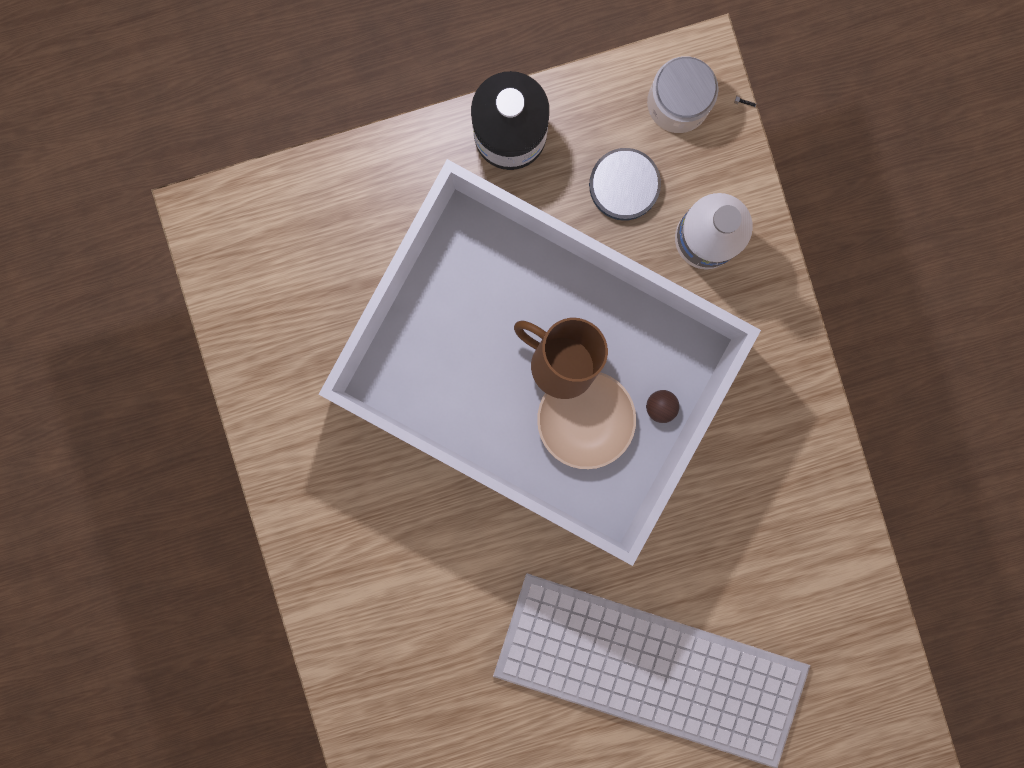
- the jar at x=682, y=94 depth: 2.91 meters
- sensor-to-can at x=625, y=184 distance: 3.01 meters
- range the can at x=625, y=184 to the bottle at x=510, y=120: 0.29 meters
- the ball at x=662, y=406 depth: 3.00 meters
